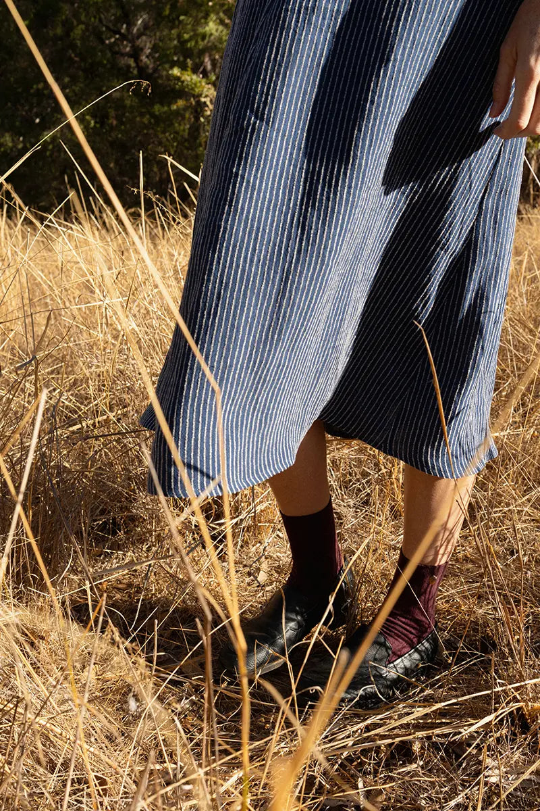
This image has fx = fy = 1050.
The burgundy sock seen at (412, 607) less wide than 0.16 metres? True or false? true
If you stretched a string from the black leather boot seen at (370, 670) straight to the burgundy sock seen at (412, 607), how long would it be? ~0.14 metres
